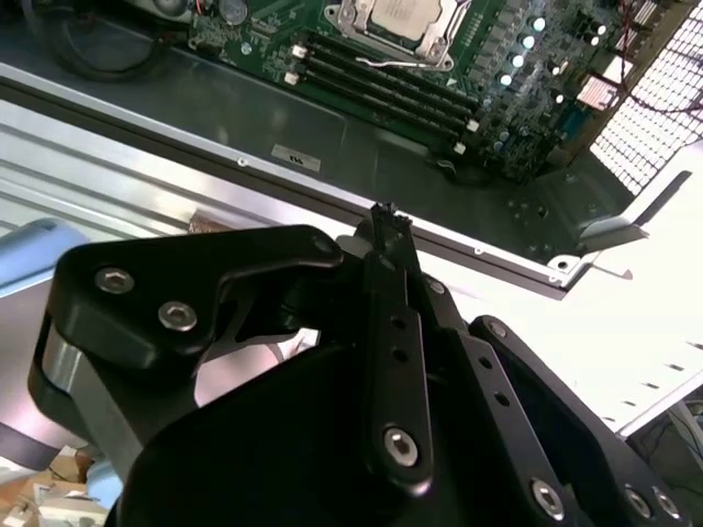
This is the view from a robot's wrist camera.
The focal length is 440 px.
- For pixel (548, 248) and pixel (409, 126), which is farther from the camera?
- pixel (409, 126)
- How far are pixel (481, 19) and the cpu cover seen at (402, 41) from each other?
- approximately 58 millimetres
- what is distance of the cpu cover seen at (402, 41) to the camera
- approximately 317 millimetres
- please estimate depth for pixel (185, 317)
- approximately 76 millimetres
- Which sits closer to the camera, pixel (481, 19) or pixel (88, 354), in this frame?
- pixel (88, 354)
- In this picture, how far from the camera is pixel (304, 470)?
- approximately 64 millimetres
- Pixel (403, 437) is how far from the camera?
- approximately 67 millimetres
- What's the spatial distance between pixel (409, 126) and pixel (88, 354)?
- approximately 324 millimetres
